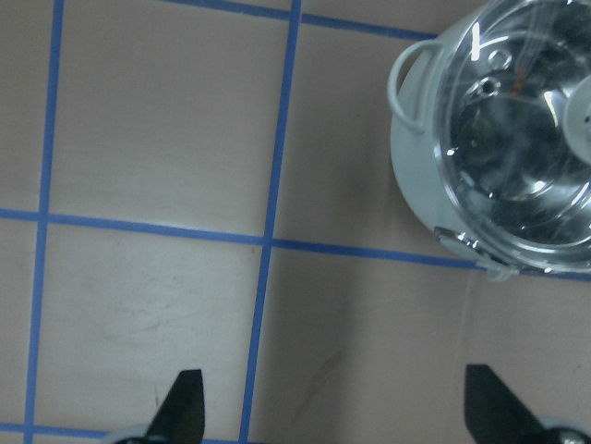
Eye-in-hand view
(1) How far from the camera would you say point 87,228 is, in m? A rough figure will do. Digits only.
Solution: 0.45
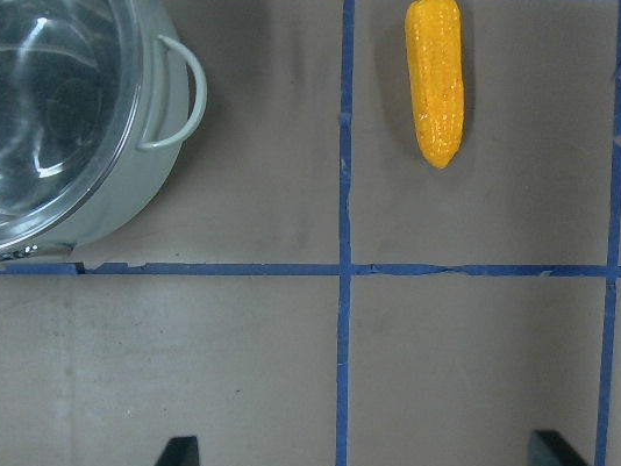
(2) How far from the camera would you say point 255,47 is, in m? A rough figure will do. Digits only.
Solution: 0.46
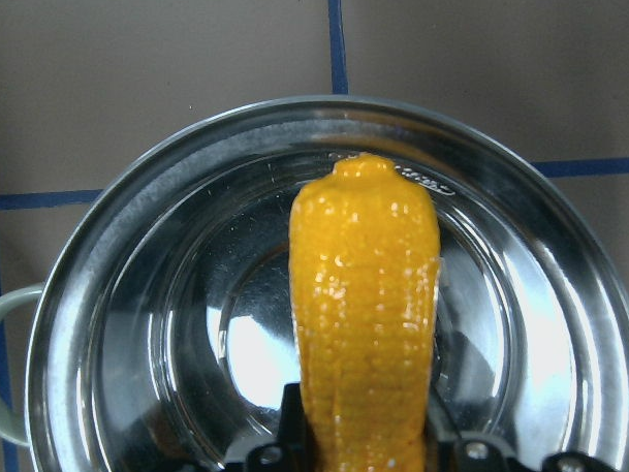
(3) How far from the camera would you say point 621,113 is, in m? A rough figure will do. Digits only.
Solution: 0.28
